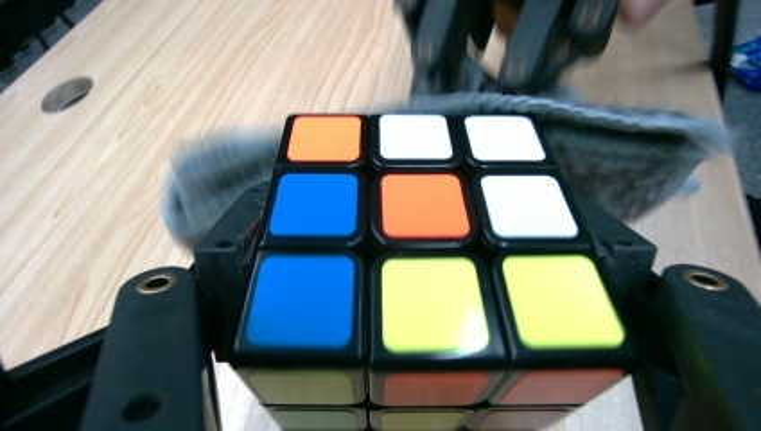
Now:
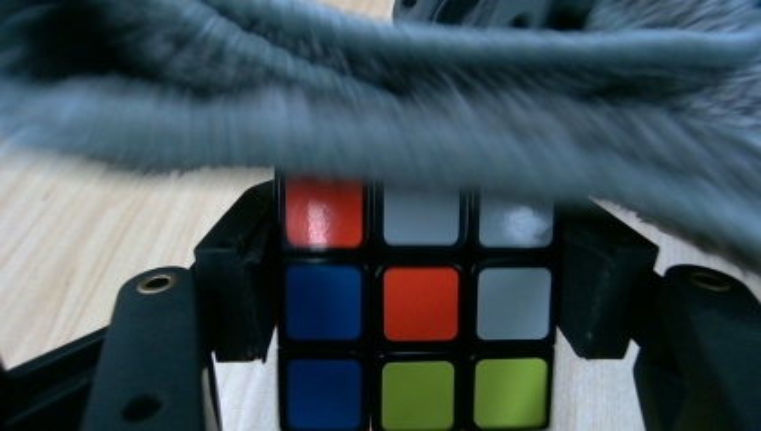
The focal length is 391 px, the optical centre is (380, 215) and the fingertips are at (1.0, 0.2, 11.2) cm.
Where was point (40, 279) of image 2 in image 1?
[50, 293]
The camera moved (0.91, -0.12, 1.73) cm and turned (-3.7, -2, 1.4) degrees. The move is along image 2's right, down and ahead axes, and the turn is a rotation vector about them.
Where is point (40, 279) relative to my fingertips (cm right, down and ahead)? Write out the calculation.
In image 1: (50, 293)
Lens distortion: small
Without the rotation = (50, 293) rotated by (3.7, 2, -1.4) degrees = (78, 273)
Shift in x = 78 - 40 = 38 px
Pixels from centre = 78 - 380 = -302 px
Depth = (focal length * move right - pixels from centre * move ahead) / shift = (391 * 0.91 - (-302) * 1.73) / 38 = (355.81 - (-522.46)) / 38 = 878.27 / 38 = 23.1 cm
Right of the camera: about -20.4 cm
Down from the camera: about 3.8 cm
Offset = (right, down, depth) - fingertips = (-20.4, 3.8, 23.1) - (1.0, 0.2, 11.2) = (-21.4, 3.6, 11.9) cm
Between the fingers? no
